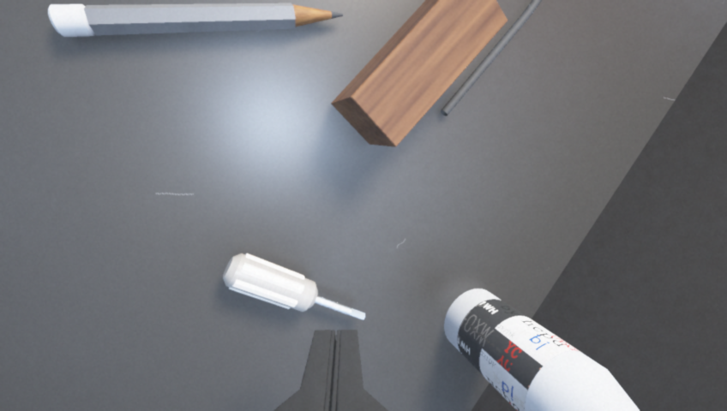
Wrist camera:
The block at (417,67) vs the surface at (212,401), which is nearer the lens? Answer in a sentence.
Weighing the block at (417,67) against the surface at (212,401) for camera distance, the nearer is the block at (417,67).
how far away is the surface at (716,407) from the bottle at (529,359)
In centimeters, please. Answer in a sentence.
The estimated distance from the surface at (716,407) to the bottle at (529,359) is 39.3 cm.
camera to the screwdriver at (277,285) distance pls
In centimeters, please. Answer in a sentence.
Relative to the camera, the screwdriver at (277,285) sits at a depth of 15.6 cm.
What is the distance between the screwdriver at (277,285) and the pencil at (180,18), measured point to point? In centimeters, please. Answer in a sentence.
The distance from the screwdriver at (277,285) to the pencil at (180,18) is 12.1 cm.
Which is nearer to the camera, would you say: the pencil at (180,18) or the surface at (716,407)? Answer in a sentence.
In the comparison between the pencil at (180,18) and the surface at (716,407), the closer to the camera is the pencil at (180,18).
